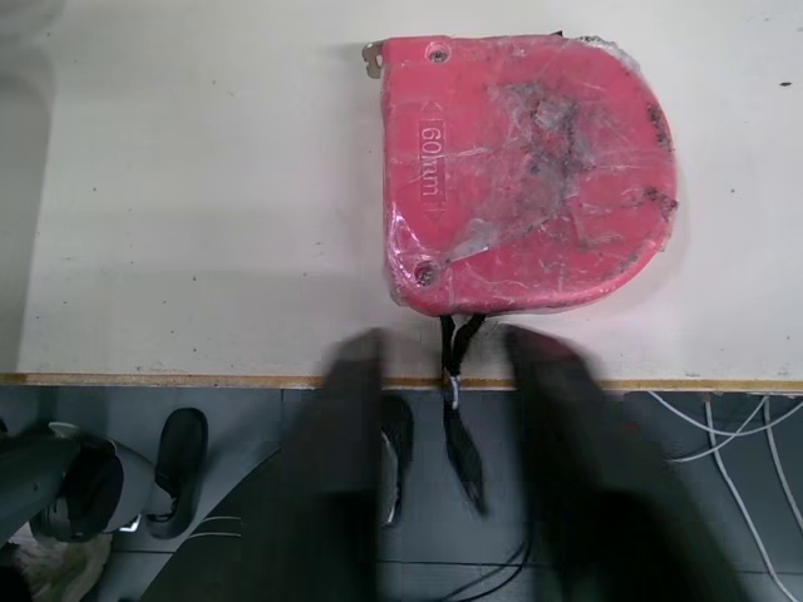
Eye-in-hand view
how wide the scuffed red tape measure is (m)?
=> Approx. 0.058 m
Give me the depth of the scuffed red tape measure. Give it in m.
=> Approx. 0.097 m
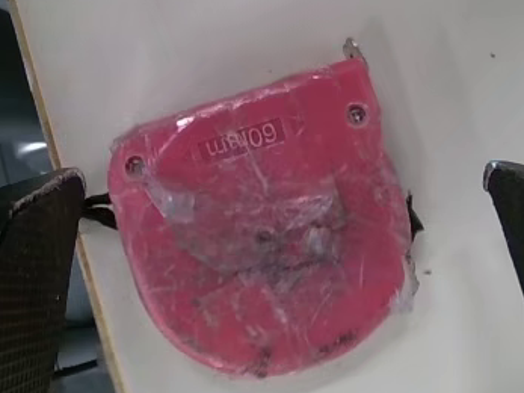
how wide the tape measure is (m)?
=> Approx. 0.056 m
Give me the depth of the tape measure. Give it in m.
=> Approx. 0.114 m
